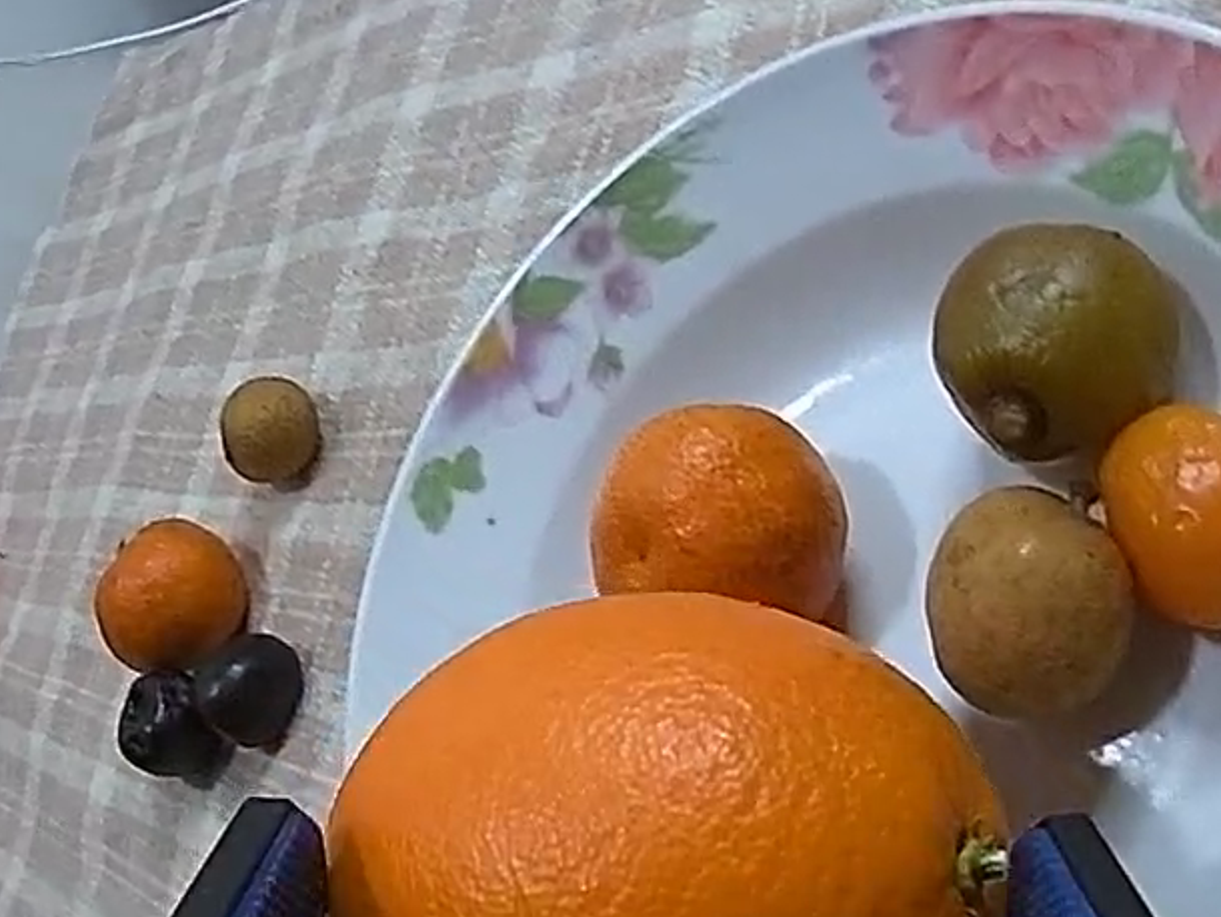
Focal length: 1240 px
If the large orange at (x=661, y=859) were picked up and set down at the small brown fruit at (x=1027, y=589), which way would it have moved across the image: left or right?

right

Is the small brown fruit at (x=1027, y=589) narrow enough for fingers limited to a 3.9 centimeters opening? Yes or no?

yes

To reach the large orange at (x=661, y=859), which vertical direction in the picture must the small brown fruit at (x=1027, y=589) travel?

down

